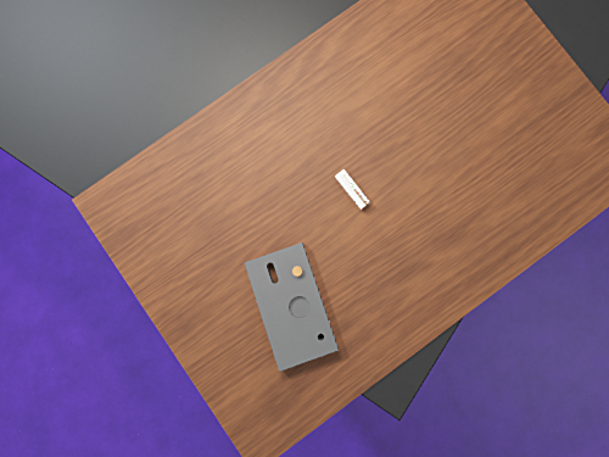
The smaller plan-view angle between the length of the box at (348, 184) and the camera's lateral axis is 52°.
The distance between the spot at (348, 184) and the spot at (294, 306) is 166 mm.
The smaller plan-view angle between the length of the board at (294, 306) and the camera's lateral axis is 71°.
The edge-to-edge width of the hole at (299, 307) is 26 mm.
